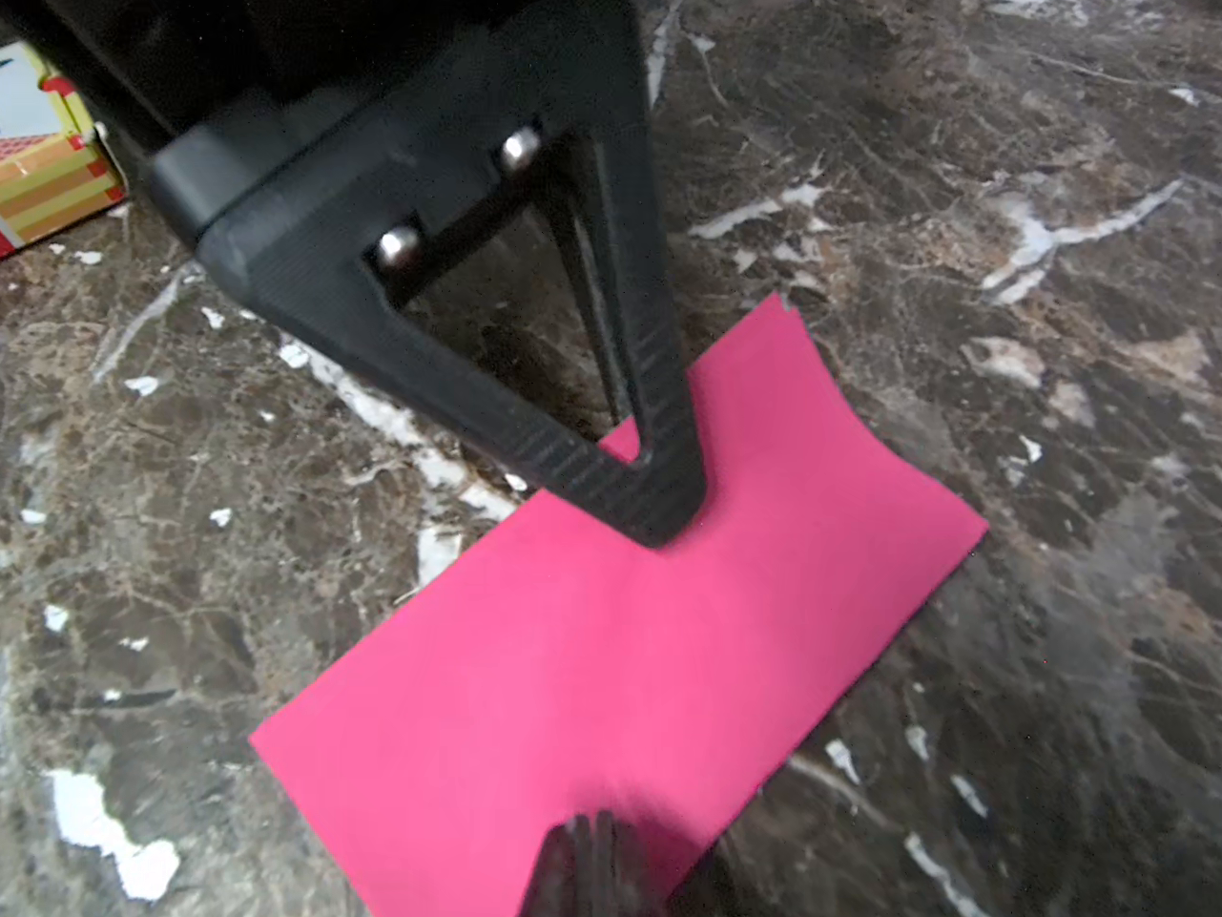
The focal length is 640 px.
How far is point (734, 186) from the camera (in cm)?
17.9
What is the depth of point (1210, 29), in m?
0.20
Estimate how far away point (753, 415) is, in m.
0.14
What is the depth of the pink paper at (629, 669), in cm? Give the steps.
Real size ≈ 12.2 cm
Opposite edges: (361, 896), (888, 451)
Size in pixels = √((888 − 361)² + (896 − 451)²) = 690 px
Distance = focal length × real size / size in pixels = 640 × 12.2 / 690 = 11.3 cm
